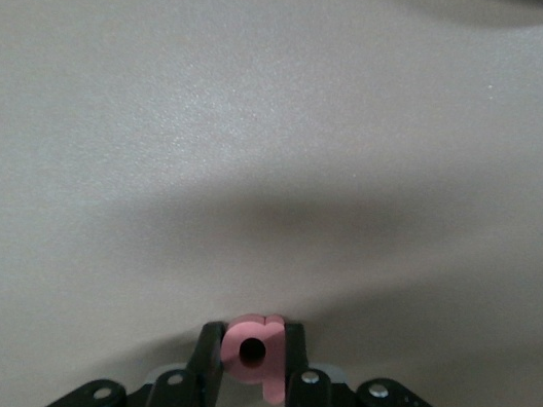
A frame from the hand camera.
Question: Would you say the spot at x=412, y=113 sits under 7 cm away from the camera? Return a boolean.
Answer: False

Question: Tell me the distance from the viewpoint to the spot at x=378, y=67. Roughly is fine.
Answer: 15 cm

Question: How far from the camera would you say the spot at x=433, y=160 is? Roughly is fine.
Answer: 15 cm

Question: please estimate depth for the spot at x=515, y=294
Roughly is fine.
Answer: 16 cm

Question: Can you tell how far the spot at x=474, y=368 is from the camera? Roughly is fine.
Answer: 16 cm

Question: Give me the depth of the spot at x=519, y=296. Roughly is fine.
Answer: 16 cm

